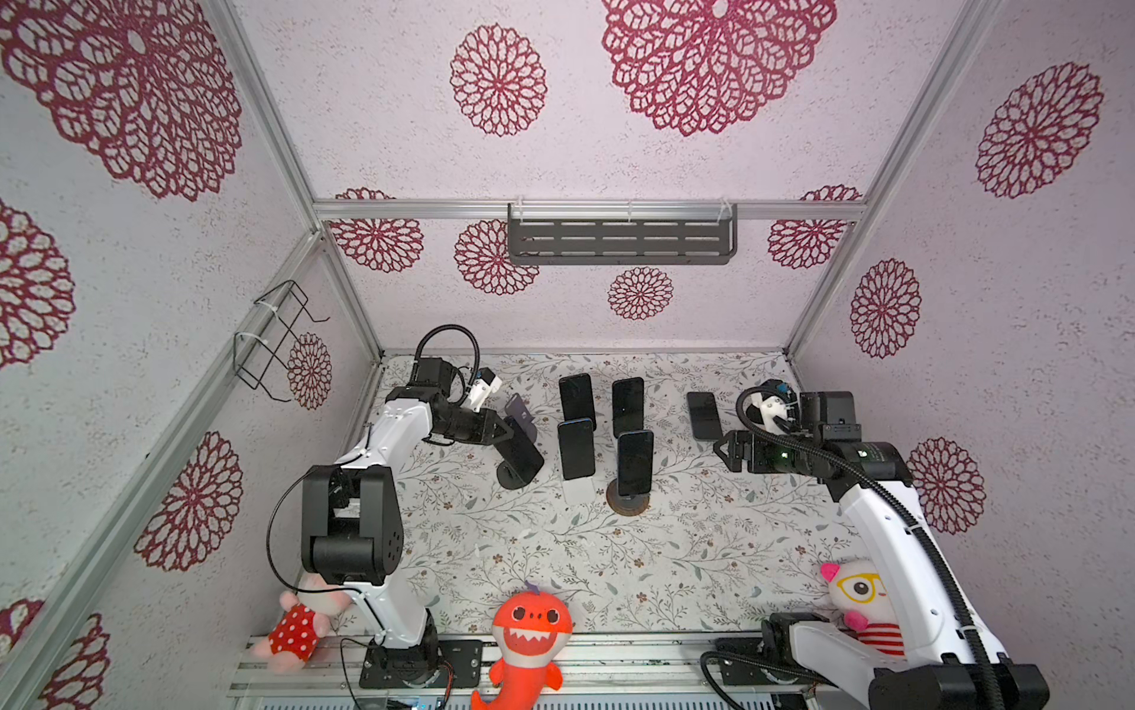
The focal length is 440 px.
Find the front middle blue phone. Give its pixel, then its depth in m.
(576, 437), 0.880 m
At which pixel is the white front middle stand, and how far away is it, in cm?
(580, 491), 95.8 cm
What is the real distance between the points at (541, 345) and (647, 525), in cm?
59.7
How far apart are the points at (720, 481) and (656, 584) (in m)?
0.281
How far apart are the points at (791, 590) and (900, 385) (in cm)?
46.8
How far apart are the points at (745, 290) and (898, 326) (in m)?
0.349
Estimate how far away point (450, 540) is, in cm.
89.7
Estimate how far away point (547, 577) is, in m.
0.852
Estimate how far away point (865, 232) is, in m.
0.972
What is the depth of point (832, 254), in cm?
105.3
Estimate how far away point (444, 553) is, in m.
0.884
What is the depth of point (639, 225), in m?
0.961
